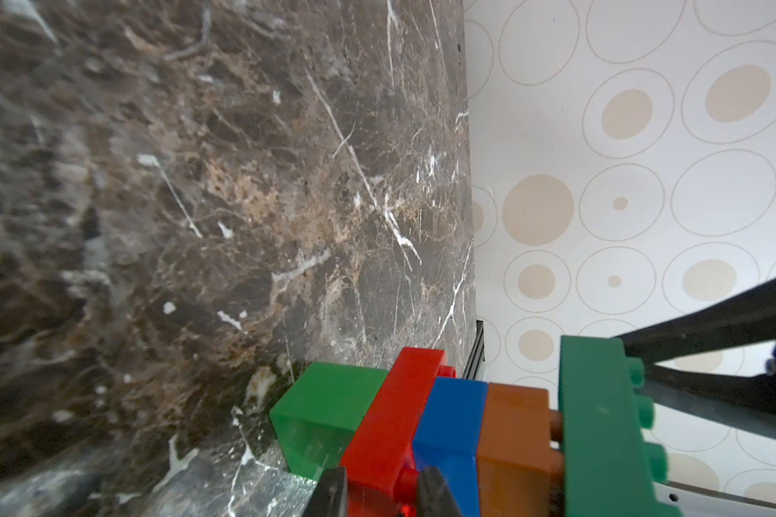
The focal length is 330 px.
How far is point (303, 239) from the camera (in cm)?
14.5
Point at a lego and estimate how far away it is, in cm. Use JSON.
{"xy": [318, 413], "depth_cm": 12.3}
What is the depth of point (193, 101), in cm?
9.8
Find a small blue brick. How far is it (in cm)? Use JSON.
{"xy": [450, 423], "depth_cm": 10.6}
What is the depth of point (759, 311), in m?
0.102
